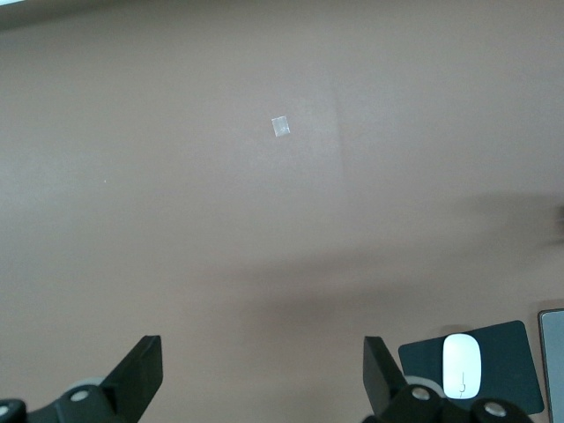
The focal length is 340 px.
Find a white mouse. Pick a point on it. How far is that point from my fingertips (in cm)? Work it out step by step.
Where the fingertips would meet: pixel (263, 344), depth ≈ 16.4 cm
White mouse: pixel (462, 366), depth ≈ 54.4 cm
Ahead = object depth − fingertip depth = 54.4 − 16.4 = 38.0 cm
Right of the fingertips ≈ 29.5 cm
Down from the fingertips ≈ 18.0 cm
Distance = √(ahead² + right² + down²) = √(38.0² + 29.5² + 18.0²) = 51.4 cm
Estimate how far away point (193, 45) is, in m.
0.560
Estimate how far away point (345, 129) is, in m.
0.550
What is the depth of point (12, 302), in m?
0.651
